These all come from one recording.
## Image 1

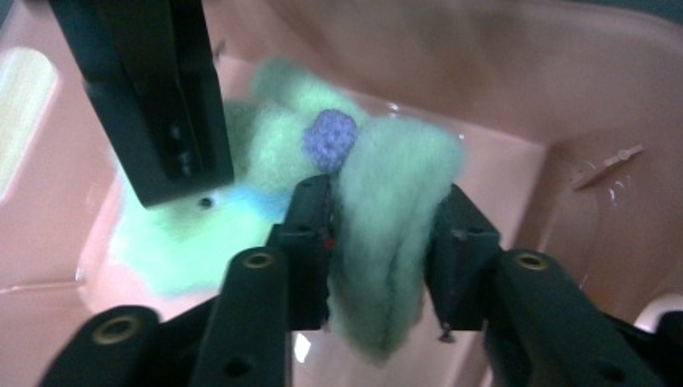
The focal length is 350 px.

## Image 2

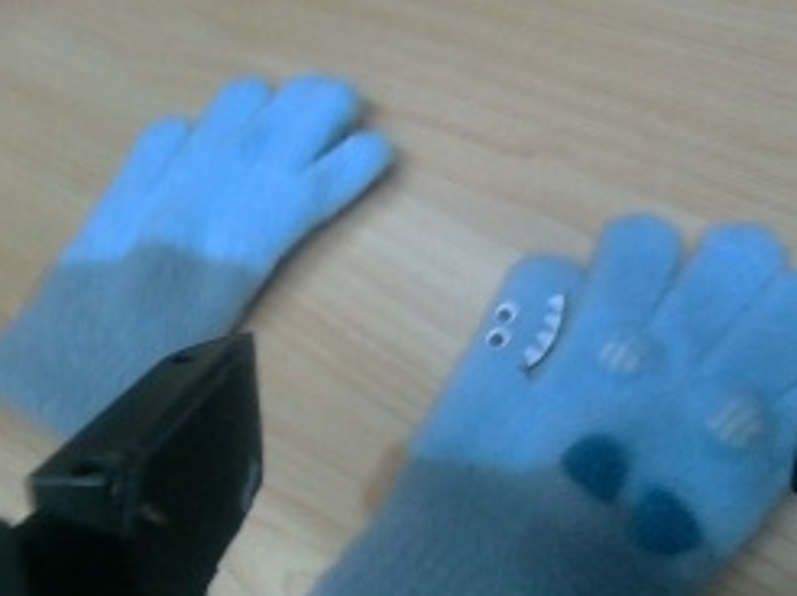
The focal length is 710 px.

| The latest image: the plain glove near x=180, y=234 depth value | 20 cm. |
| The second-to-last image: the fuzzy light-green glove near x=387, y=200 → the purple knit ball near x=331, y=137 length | 2 cm. |
